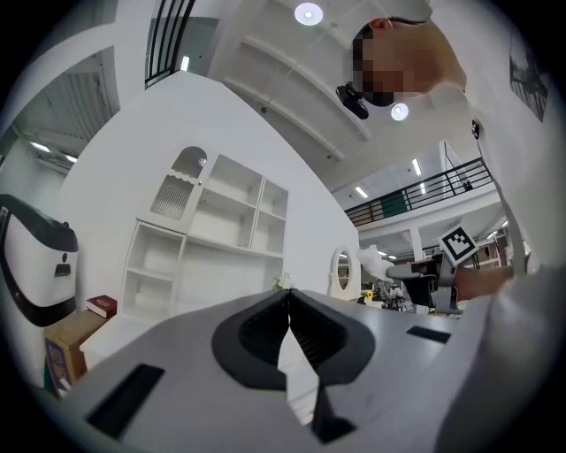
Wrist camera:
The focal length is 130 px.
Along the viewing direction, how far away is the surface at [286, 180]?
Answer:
163.5 cm.
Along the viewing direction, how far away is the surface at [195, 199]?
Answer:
71.0 cm.
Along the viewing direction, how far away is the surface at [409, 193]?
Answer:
324.3 cm.
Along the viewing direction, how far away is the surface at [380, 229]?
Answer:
370.8 cm.
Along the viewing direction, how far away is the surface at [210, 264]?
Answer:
93.7 cm.
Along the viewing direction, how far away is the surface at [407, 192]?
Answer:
330.9 cm.
